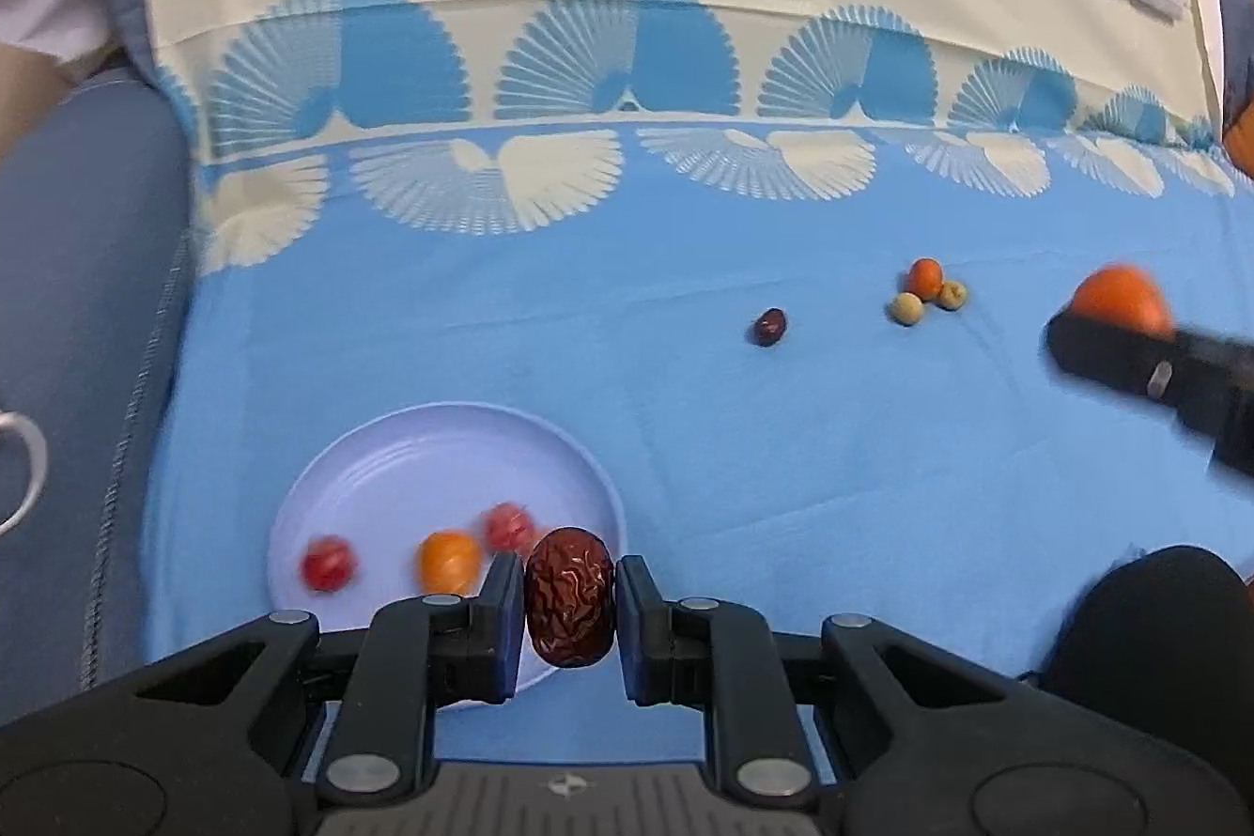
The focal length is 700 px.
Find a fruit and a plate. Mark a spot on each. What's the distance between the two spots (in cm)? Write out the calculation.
Fruit: pixel (1118, 292), depth ≈ 14.6 cm
Plate: pixel (408, 475), depth ≈ 42.2 cm
Gap in the image plane ≈ 26.2 cm
Depth gap = 42.2 − 14.6 = 27.6 cm
Total distance = √(gap in the image plane² + depth gap²) = √(26.2² + 27.6²) = 38.1 cm
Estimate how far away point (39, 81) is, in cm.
67.0
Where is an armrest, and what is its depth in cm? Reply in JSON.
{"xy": [58, 284], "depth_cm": 36.0}
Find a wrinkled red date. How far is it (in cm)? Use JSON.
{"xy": [570, 572], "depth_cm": 14.2}
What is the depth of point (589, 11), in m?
0.639
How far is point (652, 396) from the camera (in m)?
0.483
